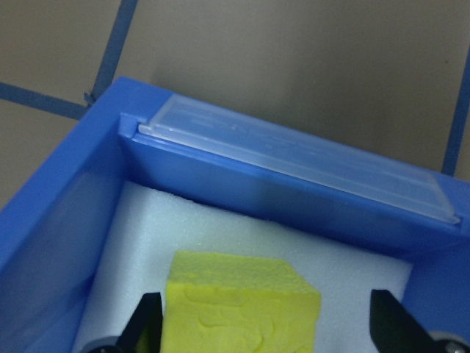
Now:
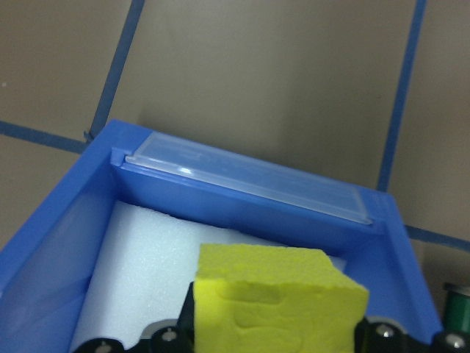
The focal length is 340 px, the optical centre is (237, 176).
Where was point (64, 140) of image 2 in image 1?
[61, 104]
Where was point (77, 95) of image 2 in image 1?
[76, 46]
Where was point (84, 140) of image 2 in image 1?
[84, 104]
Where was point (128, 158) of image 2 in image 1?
[142, 127]
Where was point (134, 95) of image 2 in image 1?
[146, 48]
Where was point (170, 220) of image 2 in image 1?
[193, 208]
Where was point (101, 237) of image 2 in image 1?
[107, 227]
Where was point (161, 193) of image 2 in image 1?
[184, 174]
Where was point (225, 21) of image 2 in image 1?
out of view
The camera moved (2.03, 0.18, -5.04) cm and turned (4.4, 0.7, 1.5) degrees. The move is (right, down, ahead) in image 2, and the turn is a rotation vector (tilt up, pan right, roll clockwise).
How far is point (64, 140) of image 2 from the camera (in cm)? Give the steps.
Match in image 1: (61, 104)
Lens distortion: small
With the camera's turn undone = (61, 104) rotated by (-4.4, -0.7, -1.5) degrees = (56, 135)
Disparity in x = 56 - 64 = -8 px, too small to triangulate
Depth ~ 26.3 cm
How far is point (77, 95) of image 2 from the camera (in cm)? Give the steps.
Match in image 1: (76, 46)
Lens distortion: small
With the camera's turn undone = (76, 46) rotated by (-4.4, -0.7, -1.5) degrees = (72, 79)
Disparity in y = 79 - 95 = -16 px
Pixels from centre = 79 - 176 = -97 px
Depth = (focal length * move down - pixels from centre * move ahead) / disparity = (340 * 0.18 - (-97) * (-5.04)) / (-16) = (61.2 - 488.88) / (-16) = -427.68 / (-16) = 26.7 cm
